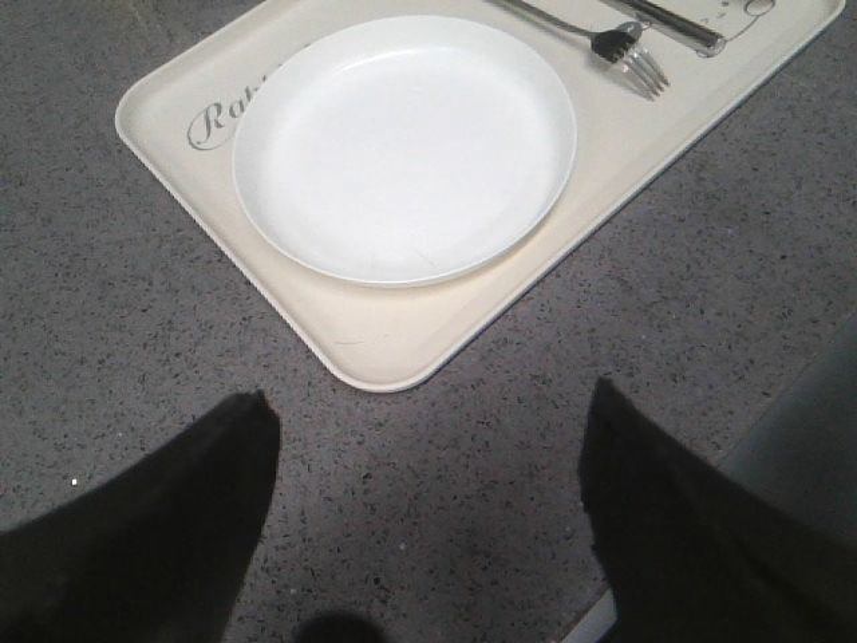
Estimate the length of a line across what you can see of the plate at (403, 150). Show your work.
Actual size ≈ 18.3 cm
Edges: (233, 151), (575, 151)
Size in pixels = 575 − 233 = 342 px
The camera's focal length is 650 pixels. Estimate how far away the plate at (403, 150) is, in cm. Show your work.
Distance = focal length × actual size ÷ size in pixels = 650 × 18.3 ÷ 342 = 34.8 cm
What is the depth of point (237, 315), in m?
0.332
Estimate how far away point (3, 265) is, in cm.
36.2
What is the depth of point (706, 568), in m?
0.076
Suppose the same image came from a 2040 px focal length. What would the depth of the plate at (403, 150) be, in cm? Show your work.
Distance = focal length × actual size ÷ size in pixels = 2040 × 18.3 ÷ 342 = 109.2 cm
